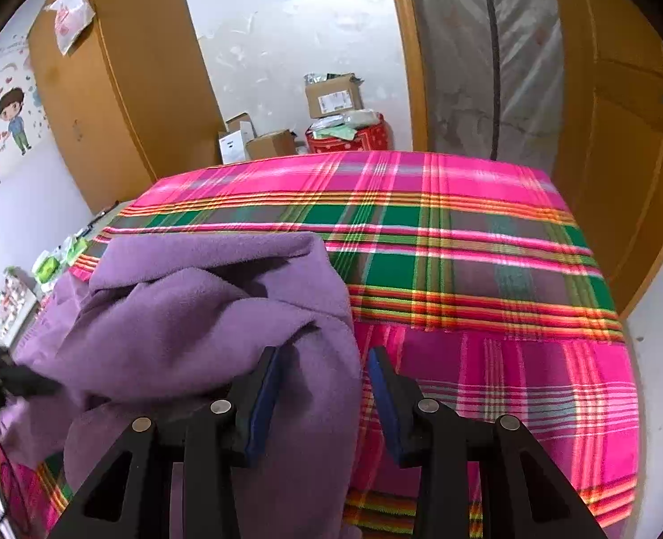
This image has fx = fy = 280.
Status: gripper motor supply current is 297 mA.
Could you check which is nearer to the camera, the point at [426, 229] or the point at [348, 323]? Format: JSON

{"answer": "point at [348, 323]"}

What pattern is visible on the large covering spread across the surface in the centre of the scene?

A multicoloured plaid pattern

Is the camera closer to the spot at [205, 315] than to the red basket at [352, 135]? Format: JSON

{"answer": true}

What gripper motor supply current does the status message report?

The reported gripper motor supply current is 297 mA.

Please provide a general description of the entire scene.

The view shows an indoor room in which a brightly coloured covering is spread over a broad surface, with a crumpled purple cloth lying on its left side. Black gripper fingers are visible in the foreground. Cardboard boxes and a red container stand against a pale wall at the back, with brown panels on either side.

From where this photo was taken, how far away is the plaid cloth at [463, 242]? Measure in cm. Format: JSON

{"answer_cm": 21.3}

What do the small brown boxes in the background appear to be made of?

They appear to be made of cardboard.

